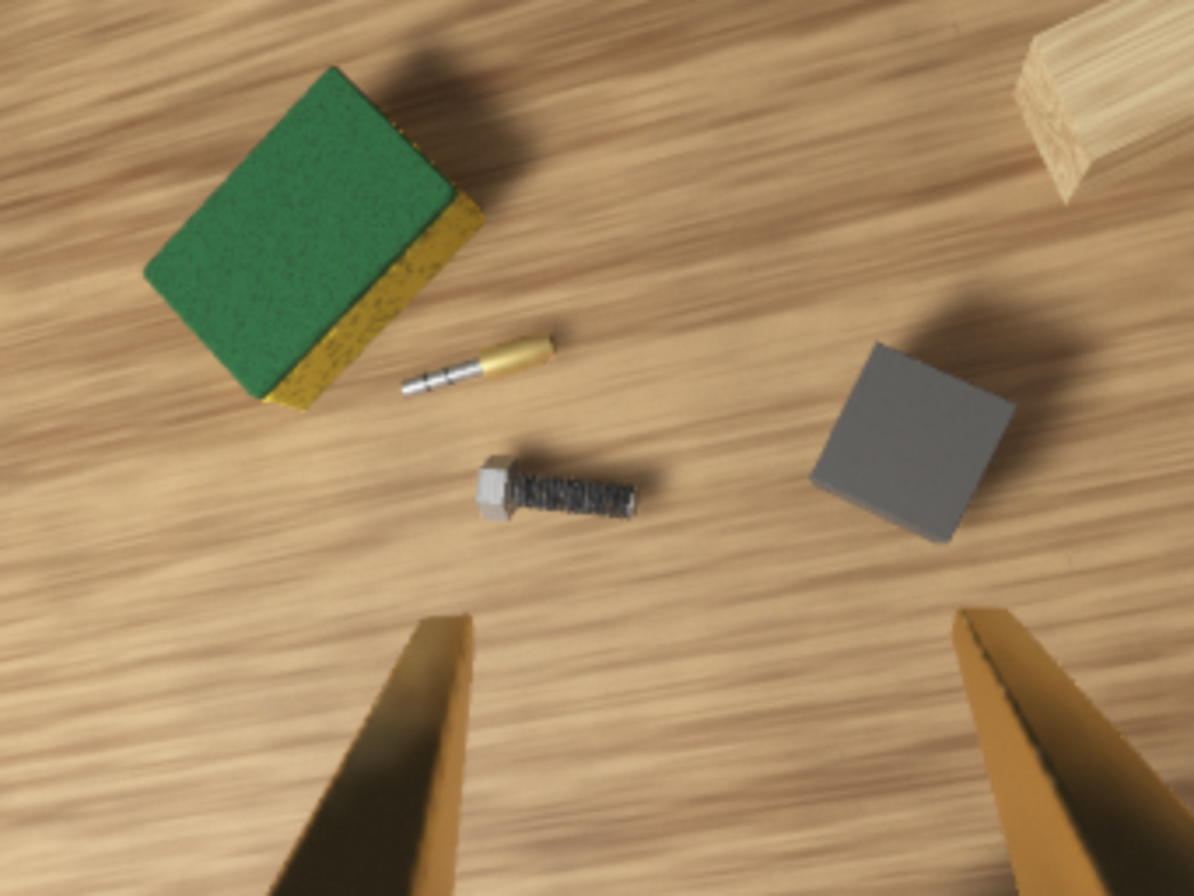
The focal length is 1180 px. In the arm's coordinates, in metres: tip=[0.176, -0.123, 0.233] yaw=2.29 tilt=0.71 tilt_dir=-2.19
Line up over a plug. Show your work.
Plug: at (488, 365)
Where the gripper would land if it went straight down: (804, 577)
Offset right in the picture ≈ -0.101 m
Offset up in the picture ≈ 0.071 m
Picture right, in the arm's axes = (cos(yaw), sin(yaw)) = (cos(2.29), sin(2.29)) = (-0.659, 0.752)
Picture up, in the arm's axes = (-sin(yaw), cos(yaw)) = (-0.752, -0.659)
Move = offset right * picture right + offset up * picture up = -0.101 * (-0.659, 0.752) + 0.071 * (-0.752, -0.659) = (0.013, -0.123) m
Target = tip + move = (0.176, -0.123) + (0.013, -0.123) = (0.189, -0.246) m
Length of the move = sqrt(0.013^2 + (-0.123)^2) = 0.124 m
Lined up before moving (within 0.02 m)? 0.124 >= 0.02, so no
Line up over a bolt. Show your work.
Bolt: at (547, 491)
Where the gripper would land if it went straight down: (804, 577)
Offset right in the picture ≈ -0.081 m
Offset up in the picture ≈ 0.029 m
Picture right, in the arm's axes = (cos(yaw), sin(yaw)) = (cos(2.29), sin(2.29)) = (-0.659, 0.752)
Picture up, in the arm's axes = (-sin(yaw), cos(yaw)) = (-0.752, -0.659)
Move = offset right * picture right + offset up * picture up = -0.081 * (-0.659, 0.752) + 0.029 * (-0.752, -0.659) = (0.032, -0.080) m
Target = tip + move = (0.176, -0.123) + (0.032, -0.080) = (0.208, -0.203) m
Length of the move = sqrt(0.032^2 + (-0.080)^2) = 0.086 m
Lined up before moving (within 0.02 m)? 0.086 >= 0.02, so no
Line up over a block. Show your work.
Block: at (912, 442)
Where the gripper would land if it went straight down: (804, 577)
Offset right in the picture ≈ 0.032 m
Offset up in the picture ≈ 0.038 m
Picture right, in the arm's axes = (cos(yaw), sin(yaw)) = (cos(2.29), sin(2.29)) = (-0.659, 0.752)
Picture up, in the arm's axes = (-sin(yaw), cos(yaw)) = (-0.752, -0.659)
Move = offset right * picture right + offset up * picture up = 0.032 * (-0.659, 0.752) + 0.038 * (-0.752, -0.659) = (-0.050, -0.001) m
Target = tip + move = (0.176, -0.123) + (-0.050, -0.001) = (0.126, -0.124) m
Length of the move = sqrt((-0.050)^2 + (-0.001)^2) = 0.050 m
Lined up before moving (within 0.02 m)? 0.050 >= 0.02, so no
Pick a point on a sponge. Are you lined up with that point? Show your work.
Sponge: at (313, 243)
Where the gripper would land if it went straight down: (804, 577)
Offset right in the picture ≈ -0.150 m
Offset up in the picture ≈ 0.109 m
Picture right, in the arm's axes = (cos(yaw), sin(yaw)) = (cos(2.29), sin(2.29)) = (-0.659, 0.752)
Picture up, in the arm's axes = (-sin(yaw), cos(yaw)) = (-0.752, -0.659)
Move = offset right * picture right + offset up * picture up = -0.150 * (-0.659, 0.752) + 0.109 * (-0.752, -0.659) = (0.017, -0.185) m
Target = tip + move = (0.176, -0.123) + (0.017, -0.185) = (0.193, -0.308) m
Length of the move = sqrt(0.017^2 + (-0.185)^2) = 0.186 m
Lined up (within 0.02 m)? 0.186 >= 0.02, so no
